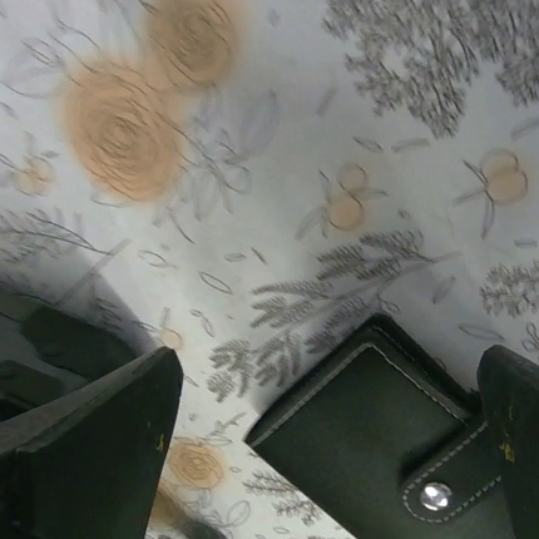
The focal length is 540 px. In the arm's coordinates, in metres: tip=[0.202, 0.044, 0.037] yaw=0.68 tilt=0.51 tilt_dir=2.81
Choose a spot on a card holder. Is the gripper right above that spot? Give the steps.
Card holder: pixel (372, 435)
Going straight down, the gripper lands at: (360, 302)
Gap right in the image ≈ 0.010 m
Gap up in the image ≈ -0.037 m
Image right, in the arm's axes = (cos(yaw), sin(yaw)) = (cos(0.68), sin(0.68)) = (0.778, 0.629)
Image up, in the arm's axes = (-sin(yaw), cos(yaw)) = (-0.629, 0.778)
Move = gap right × image right + gap up × image up = 0.010 × (0.778, 0.629) + (-0.037) × (-0.629, 0.778) = (0.031, -0.022) m
New position = tip + move = (0.202, 0.044) + (0.031, -0.022) = (0.233, 0.022) m
Length of the move = √(0.031² + (-0.022)²) = 0.038 m
Lined up (within 0.02 m)? 0.038 ≥ 0.02, so no
